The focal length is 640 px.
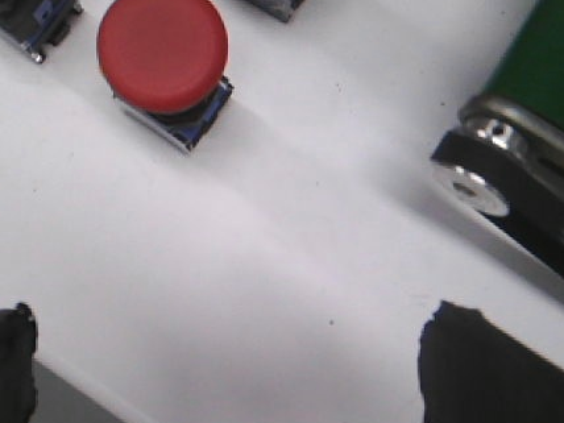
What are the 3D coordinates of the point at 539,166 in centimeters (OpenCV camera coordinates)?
(7.6, -1.3, 20.0)

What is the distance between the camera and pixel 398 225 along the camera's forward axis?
25.9 centimetres

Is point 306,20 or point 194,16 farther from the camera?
point 306,20

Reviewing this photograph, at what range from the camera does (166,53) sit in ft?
0.607

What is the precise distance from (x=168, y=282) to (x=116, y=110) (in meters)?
0.072

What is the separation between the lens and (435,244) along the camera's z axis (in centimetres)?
26.0

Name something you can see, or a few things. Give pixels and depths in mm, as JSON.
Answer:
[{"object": "white table", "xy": [245, 297], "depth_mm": 253}, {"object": "red button", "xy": [162, 48], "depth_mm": 185}]

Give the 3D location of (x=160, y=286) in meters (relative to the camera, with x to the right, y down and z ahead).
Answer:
(-0.048, 0.029, 0.251)

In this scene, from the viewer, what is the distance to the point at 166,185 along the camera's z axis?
25.5cm

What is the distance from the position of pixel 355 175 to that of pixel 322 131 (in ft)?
0.073

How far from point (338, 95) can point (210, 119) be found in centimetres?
5.5

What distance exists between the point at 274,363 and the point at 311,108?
3.99 inches

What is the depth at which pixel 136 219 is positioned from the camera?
25.2 cm

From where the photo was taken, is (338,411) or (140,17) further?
(338,411)

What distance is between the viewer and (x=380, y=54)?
0.265 meters

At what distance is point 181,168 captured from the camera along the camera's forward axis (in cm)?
25.6

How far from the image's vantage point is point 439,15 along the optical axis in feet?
0.877
